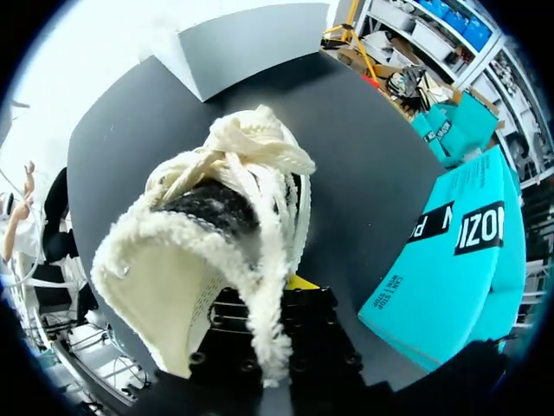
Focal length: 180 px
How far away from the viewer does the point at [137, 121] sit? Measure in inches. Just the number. 10
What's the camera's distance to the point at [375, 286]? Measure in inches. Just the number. 8
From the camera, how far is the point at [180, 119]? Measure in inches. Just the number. 10
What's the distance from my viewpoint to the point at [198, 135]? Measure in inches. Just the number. 9
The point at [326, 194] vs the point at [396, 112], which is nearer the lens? point at [326, 194]
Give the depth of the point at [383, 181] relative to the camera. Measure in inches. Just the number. 9
